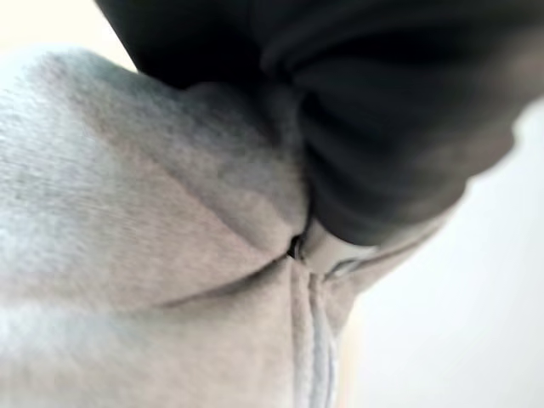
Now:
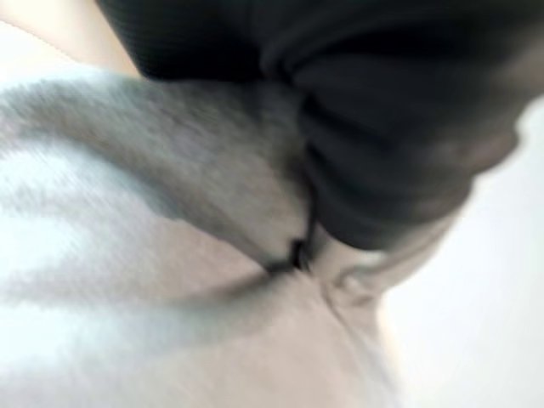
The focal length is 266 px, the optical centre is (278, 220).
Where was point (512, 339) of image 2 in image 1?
[464, 352]
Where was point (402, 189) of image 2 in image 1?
on the gripper
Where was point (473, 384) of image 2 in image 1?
[422, 378]
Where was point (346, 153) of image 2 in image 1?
on the gripper
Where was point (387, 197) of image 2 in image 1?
on the gripper
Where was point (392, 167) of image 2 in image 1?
on the gripper
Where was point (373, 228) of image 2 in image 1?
on the gripper
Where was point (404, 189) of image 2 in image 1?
on the gripper
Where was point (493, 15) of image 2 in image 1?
on the gripper
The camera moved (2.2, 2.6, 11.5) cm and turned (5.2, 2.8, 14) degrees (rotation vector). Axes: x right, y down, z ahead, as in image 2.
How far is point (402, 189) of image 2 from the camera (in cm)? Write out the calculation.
In image 1: it moves with the camera, so can't triangulate
Depth by eye ≈ 6.1 cm
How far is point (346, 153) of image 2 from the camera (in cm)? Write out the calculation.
In image 1: it moves with the camera, so can't triangulate
Depth by eye ≈ 6.1 cm
